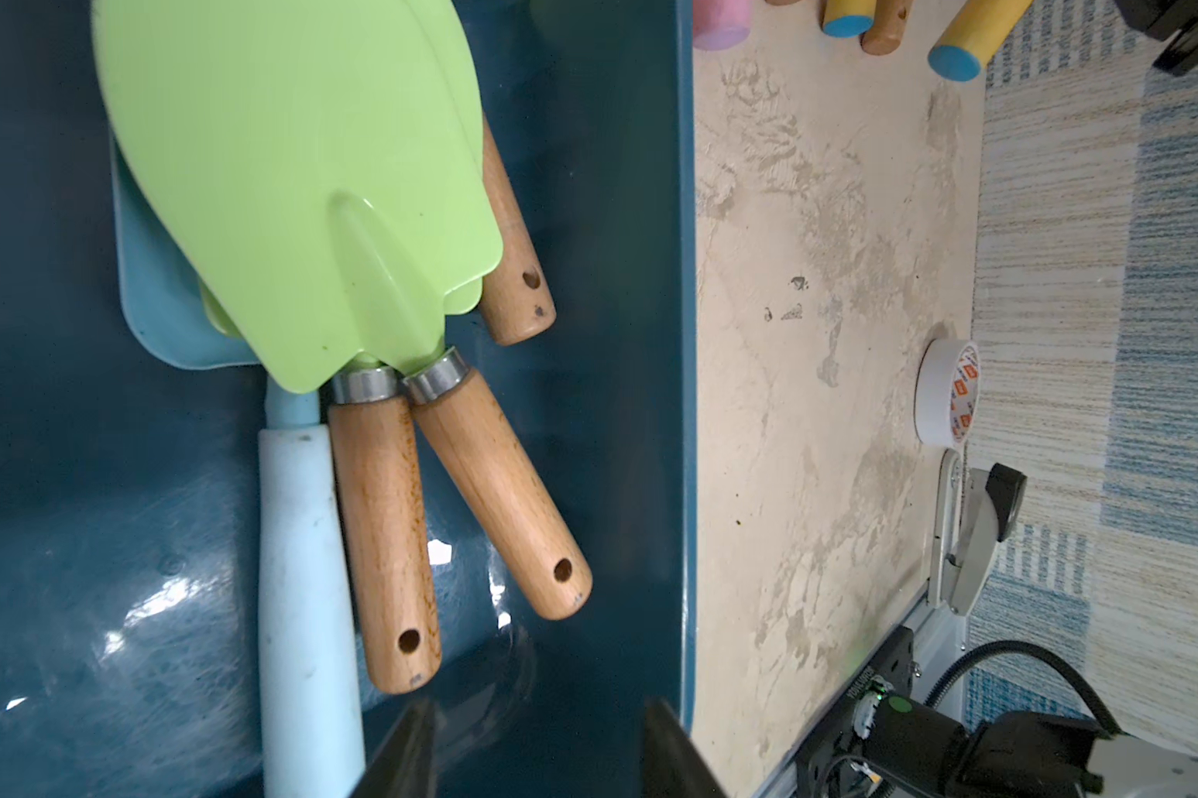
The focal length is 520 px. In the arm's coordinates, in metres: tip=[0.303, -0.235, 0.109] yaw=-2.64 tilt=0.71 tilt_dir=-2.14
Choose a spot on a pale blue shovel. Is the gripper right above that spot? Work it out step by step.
Pale blue shovel: pixel (304, 582)
Where the gripper would land: (403, 549)
Offset right in the picture ≈ -0.026 m
Offset up in the picture ≈ -0.003 m
Picture right, in the arm's axes = (cos(yaw), sin(yaw)) = (cos(-2.64), sin(-2.64)) = (-0.877, -0.481)
Picture up, in the arm's axes = (-sin(yaw), cos(yaw)) = (0.481, -0.877)
Move = offset right * picture right + offset up * picture up = -0.026 * (-0.877, -0.481) + (-0.003) * (0.481, -0.877) = (0.021, 0.015) m
Target = tip + move = (0.303, -0.235) + (0.021, 0.015) = (0.324, -0.220) m
Length of the move = sqrt(0.021^2 + 0.015^2) = 0.026 m
Lined up (within 0.02 m)? 0.026 >= 0.02, so no
